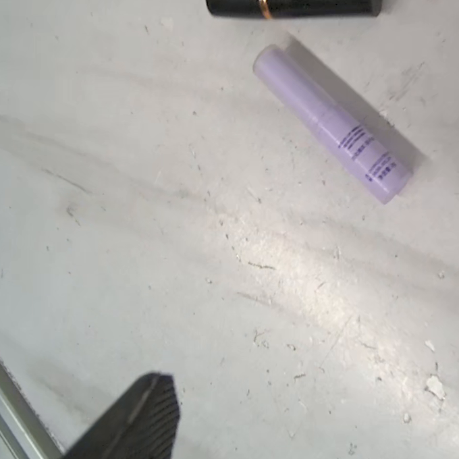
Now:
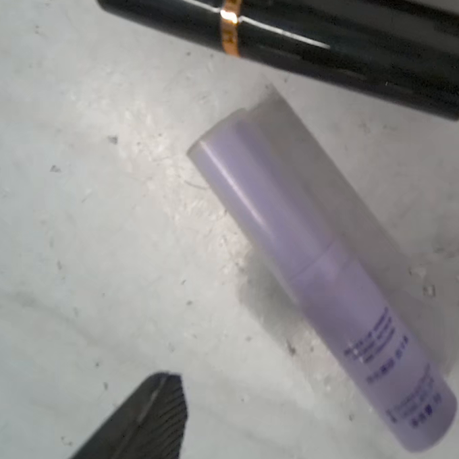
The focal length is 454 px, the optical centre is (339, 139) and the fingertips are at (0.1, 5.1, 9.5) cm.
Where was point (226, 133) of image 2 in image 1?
[267, 54]
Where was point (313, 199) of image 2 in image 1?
[316, 80]
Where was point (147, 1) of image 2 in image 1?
[226, 4]
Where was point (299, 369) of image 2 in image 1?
[329, 194]
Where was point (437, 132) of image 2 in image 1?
[373, 32]
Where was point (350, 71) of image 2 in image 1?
[319, 7]
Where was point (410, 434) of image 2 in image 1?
[380, 186]
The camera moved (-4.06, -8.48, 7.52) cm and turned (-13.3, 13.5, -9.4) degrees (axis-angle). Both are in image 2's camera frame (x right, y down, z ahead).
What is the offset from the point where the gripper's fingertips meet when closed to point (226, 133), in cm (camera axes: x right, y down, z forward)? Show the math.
Match in image 1: (267, 54)
Lens distortion: small
Corrected for the turn = (267, 54) rotated by (13.3, -13.5, 9.4) degrees = (167, -95)
Parallax in y = -95 − 133 = -228 px
Pixels from centre = -95 − 139 = -234 px
Depth = (focal length × move down − pixels from centre × move ahead) ÷ parallax = (454 × (-8.48) − (-234) × 7.52) ÷ (-228) = (-3849.92 − (-1759.68)) ÷ (-228) = -2090.24 ÷ (-228) = 9.2 cm
Right of the camera = (x − centre x) × depth ÷ focal length = (226 − 339) × 9.2 ÷ 454 = -2.3 cm
Down from the camera = (y − centre y) × depth ÷ focal length = (133 − 139) × 9.2 ÷ 454 = -0.1 cm
Offset = (right, down, depth) − fingertips = (-2.3, -0.1, 9.2) − (0.1, 5.1, 9.5) = (-2.4, -5.2, -0.3) cm
Between the fingers? no
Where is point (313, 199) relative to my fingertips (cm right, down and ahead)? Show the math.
Match in image 1: (316, 80)
Lens distortion: small
Corrected for the turn = (316, 80) rotated by (13.3, -13.5, 9.4) degrees = (221, -50)
Parallax in y = -50 − 199 = -249 px
Pixels from centre = -50 − 139 = -189 px
Depth = (focal length × move down − pixels from centre × move ahead) ÷ parallax = (454 × (-8.48) − (-189) × 7.52) ÷ (-249) = (-3849.92 − (-1421.28)) ÷ (-249) = -2428.64 ÷ (-249) = 9.8 cm
Right of the camera = (x − centre x) × depth ÷ focal length = (313 − 339) × 9.8 ÷ 454 = -0.6 cm
Down from the camera = (y − centre y) × depth ÷ focal length = (199 − 139) × 9.8 ÷ 454 = 1.3 cm
Offset = (right, down, depth) − fingertips = (-0.6, 1.3, 9.8) − (0.1, 5.1, 9.5) = (-0.7, -3.8, 0.3) cm
Between the fingers? no
